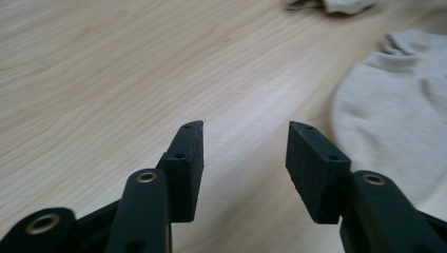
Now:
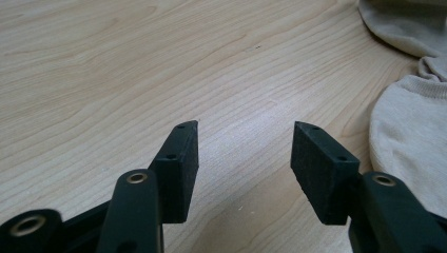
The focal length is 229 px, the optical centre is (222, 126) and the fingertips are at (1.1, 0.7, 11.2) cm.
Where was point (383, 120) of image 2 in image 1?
[346, 100]
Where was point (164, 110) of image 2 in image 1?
[138, 112]
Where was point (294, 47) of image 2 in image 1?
[262, 36]
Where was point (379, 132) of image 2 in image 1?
[341, 112]
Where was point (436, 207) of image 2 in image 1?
[396, 178]
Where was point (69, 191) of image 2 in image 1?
[51, 198]
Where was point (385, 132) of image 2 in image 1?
[348, 111]
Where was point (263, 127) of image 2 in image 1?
[234, 119]
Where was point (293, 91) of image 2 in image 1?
[262, 80]
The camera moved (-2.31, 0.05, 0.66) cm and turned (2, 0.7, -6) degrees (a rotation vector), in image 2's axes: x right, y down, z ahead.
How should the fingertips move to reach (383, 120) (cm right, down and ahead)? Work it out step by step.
Match in image 1: (346, 100)
Lens distortion: small
Without the rotation = (346, 100) rotated by (-2, -0.7, 6) degrees = (344, 121)
Shift in x = 344 - 383 = -39 px
Pixels from centre = 344 - 222 = 122 px
Depth = (focal length · move right - pixels from centre · move ahead) / shift = (229 · (-2.31) - 122 · 0.66) / (-39) = (-528.99 - 80.52) / (-39) = -609.51 / (-39) = 15.6 cm
Right of the camera = (x - centre x) · depth / focal length = (383 - 222) · 15.6 / 229 = 11.0 cm
Down from the camera = (y - centre y) · depth / focal length = (120 - 126) · 15.6 / 229 = -0.4 cm
From the fingertips = (right, down, depth) - fingertips = (11.0, -0.4, 15.6) - (1.1, 0.7, 11.2) = (9.9, -1.1, 4.4) cm
Would the fingertips close on that exact spot? no
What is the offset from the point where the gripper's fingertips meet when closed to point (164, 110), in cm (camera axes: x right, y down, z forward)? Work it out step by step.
Match in image 1: (138, 112)
Lens distortion: small
Without the rotation = (138, 112) rotated by (-2, -0.7, 6) degrees = (137, 111)
Shift in x = 137 - 164 = -27 px
Pixels from centre = 137 - 222 = -85 px
Depth = (focal length · move right - pixels from centre · move ahead) / shift = (229 · (-2.31) - (-85) · 0.66) / (-27) = (-528.99 - (-56.1)) / (-27) = -472.89 / (-27) = 17.5 cm
Right of the camera = (x - centre x) · depth / focal length = (164 - 222) · 17.5 / 229 = -4.4 cm
Down from the camera = (y - centre y) · depth / focal length = (110 - 126) · 17.5 / 229 = -1.2 cm
From the fingertips = (right, down, depth) - fingertips = (-4.4, -1.2, 17.5) - (1.1, 0.7, 11.2) = (-5.5, -1.9, 6.3) cm
Would the fingertips close on that exact spot? no
